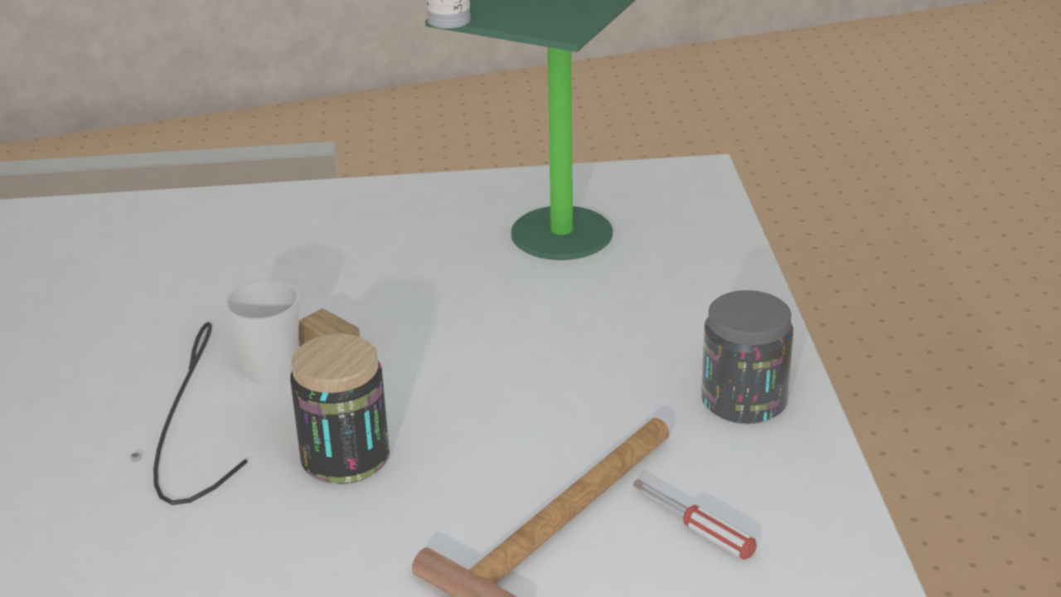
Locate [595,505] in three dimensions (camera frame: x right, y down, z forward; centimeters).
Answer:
(6.0, 19.2, 142.7)

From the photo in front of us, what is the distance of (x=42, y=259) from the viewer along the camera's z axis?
1833 mm

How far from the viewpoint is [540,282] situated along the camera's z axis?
1.763 meters

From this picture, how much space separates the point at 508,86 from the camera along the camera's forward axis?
12.680 ft

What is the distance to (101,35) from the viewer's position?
141.45 inches

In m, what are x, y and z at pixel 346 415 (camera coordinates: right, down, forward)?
(-0.170, 0.108, 1.413)

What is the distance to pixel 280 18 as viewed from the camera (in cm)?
370.1

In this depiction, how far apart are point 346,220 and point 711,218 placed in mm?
450

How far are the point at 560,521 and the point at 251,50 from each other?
8.429 feet

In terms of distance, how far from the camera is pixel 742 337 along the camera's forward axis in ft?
4.827

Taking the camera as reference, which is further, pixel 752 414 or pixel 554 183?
pixel 554 183

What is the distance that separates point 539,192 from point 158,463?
0.659 metres

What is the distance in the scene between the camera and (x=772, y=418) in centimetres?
152.4

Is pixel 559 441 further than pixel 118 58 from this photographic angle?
No

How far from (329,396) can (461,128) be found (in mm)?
2316

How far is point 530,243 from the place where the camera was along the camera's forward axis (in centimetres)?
182.3
